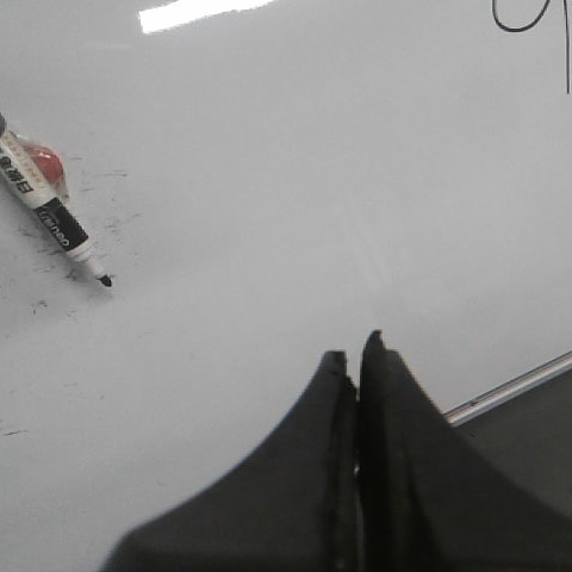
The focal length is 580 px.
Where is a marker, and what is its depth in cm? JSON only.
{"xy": [28, 185], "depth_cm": 30.1}
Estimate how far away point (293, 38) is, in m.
0.352
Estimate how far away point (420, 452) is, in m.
0.081
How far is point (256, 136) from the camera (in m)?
0.363
